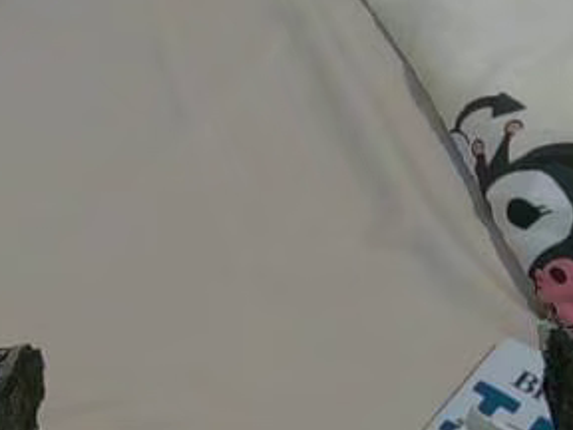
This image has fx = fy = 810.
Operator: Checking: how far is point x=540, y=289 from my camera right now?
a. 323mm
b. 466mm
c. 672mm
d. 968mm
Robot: b.
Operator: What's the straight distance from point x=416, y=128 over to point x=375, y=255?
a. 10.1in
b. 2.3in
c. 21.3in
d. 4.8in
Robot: d.
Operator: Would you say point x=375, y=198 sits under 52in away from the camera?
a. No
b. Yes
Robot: b.
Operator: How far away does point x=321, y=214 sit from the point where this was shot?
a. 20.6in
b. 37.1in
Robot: a.
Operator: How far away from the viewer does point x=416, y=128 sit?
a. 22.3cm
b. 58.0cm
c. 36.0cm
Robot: b.
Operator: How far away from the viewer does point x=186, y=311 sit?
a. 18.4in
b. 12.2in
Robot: a.
